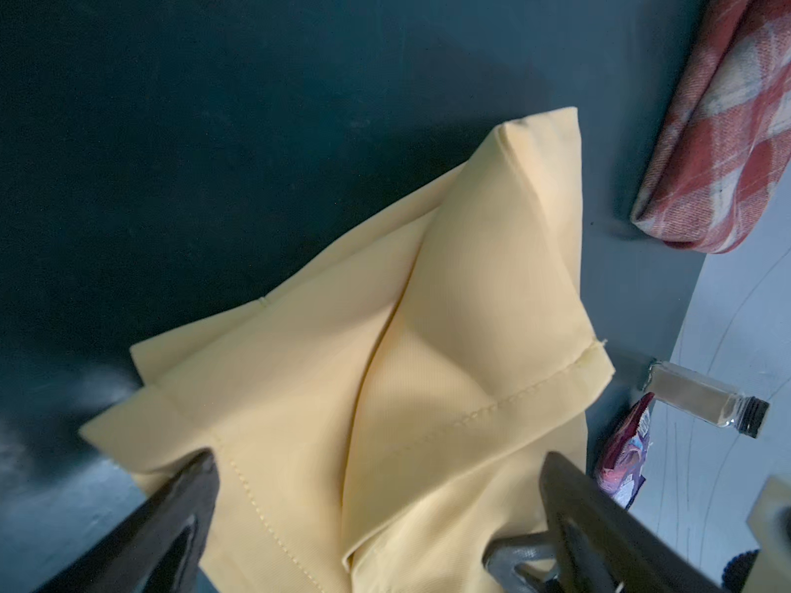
Right now, the cloth at column 380, row 396 is 1.1 inches from the gripper tips.
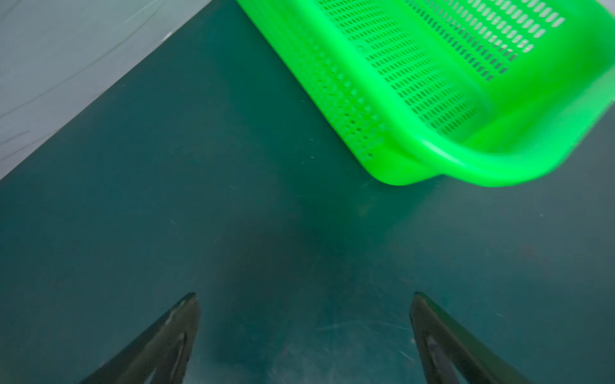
Right now, the green basket at column 468, row 90 is 12.3 inches from the gripper tips.
